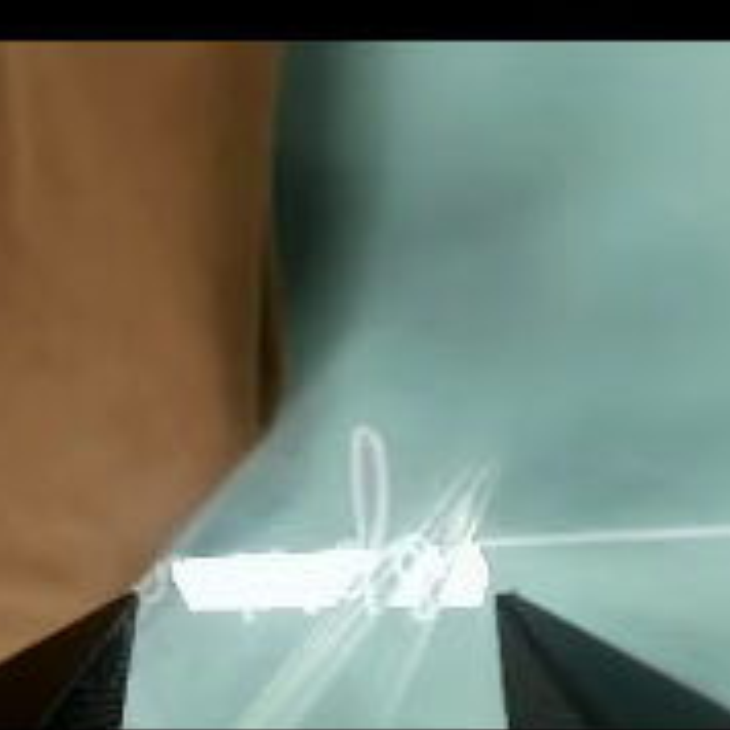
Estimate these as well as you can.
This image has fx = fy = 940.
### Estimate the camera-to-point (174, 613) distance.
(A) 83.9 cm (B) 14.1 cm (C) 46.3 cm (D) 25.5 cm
D

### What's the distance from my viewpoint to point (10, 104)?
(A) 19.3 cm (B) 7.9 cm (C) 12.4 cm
A

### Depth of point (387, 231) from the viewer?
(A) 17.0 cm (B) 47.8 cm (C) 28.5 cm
A

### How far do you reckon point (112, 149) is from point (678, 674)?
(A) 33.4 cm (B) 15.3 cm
B

